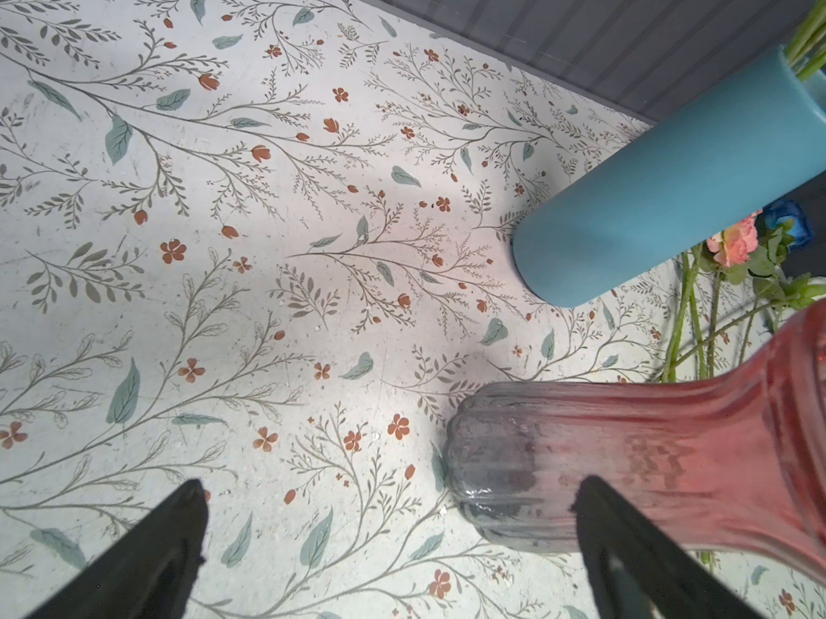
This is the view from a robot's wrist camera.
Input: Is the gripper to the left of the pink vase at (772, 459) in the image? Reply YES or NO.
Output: YES.
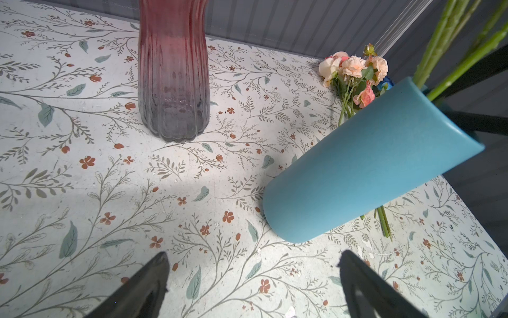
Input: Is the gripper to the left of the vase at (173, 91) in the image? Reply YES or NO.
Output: NO.
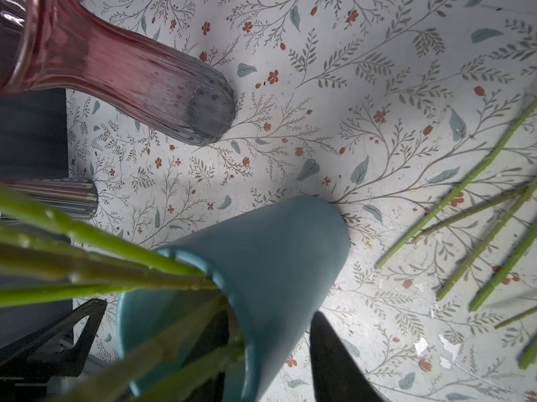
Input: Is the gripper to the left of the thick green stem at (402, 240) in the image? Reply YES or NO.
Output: YES.
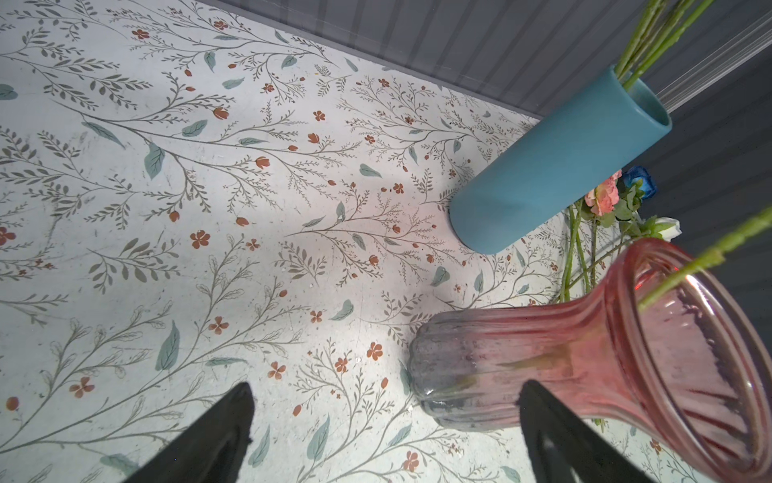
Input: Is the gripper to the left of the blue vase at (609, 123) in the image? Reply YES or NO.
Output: YES.
